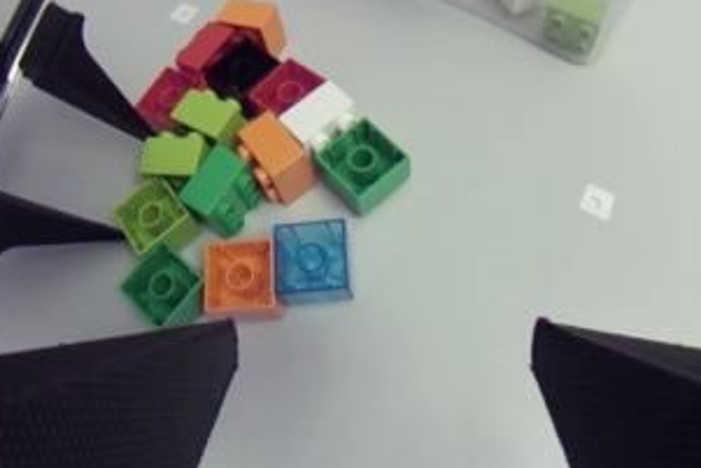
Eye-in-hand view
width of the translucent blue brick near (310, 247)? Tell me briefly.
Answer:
0.032 m
